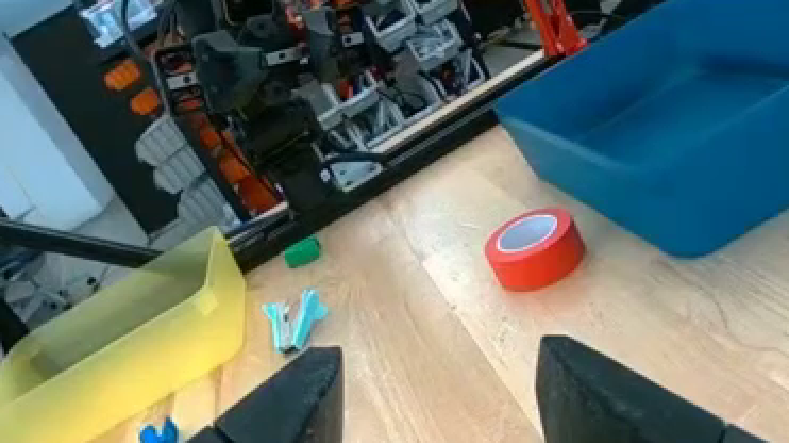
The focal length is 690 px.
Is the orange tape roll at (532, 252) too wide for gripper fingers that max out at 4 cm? yes
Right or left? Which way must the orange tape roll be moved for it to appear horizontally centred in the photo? left
